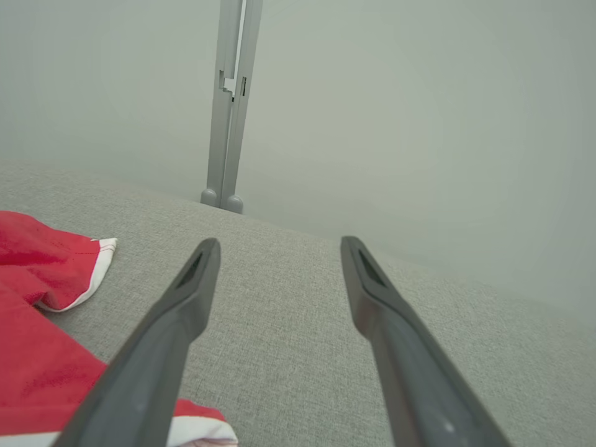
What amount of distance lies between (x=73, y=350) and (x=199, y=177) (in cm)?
60.1

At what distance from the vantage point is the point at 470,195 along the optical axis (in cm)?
64.1

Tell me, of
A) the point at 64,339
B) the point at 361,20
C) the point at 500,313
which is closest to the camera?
the point at 64,339

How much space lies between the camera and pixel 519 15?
499mm

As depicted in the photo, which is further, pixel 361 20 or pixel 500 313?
pixel 361 20

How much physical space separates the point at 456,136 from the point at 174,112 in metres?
0.575

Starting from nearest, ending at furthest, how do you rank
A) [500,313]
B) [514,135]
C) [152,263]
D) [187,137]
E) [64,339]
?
1. [64,339]
2. [152,263]
3. [500,313]
4. [514,135]
5. [187,137]

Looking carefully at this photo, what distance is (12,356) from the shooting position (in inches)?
5.51

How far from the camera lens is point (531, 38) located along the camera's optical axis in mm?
510

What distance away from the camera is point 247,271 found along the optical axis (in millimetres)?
306

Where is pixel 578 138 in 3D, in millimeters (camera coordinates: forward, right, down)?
(565, 493, -149)

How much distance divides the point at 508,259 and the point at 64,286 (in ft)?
2.585

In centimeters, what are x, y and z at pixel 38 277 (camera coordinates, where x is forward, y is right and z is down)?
(18.8, -17.5, 3.7)

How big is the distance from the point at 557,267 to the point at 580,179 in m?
0.195

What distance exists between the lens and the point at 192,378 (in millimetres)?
199

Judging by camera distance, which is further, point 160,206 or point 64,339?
point 160,206

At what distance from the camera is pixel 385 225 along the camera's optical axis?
70.0 cm

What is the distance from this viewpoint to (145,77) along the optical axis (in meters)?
0.627

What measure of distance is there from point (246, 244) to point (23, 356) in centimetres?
23.0

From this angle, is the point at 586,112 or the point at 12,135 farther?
the point at 12,135

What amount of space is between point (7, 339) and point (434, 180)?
66.9 cm

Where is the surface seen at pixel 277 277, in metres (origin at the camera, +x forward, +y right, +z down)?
(0.310, -0.021, 0.055)

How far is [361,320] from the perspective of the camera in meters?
0.087
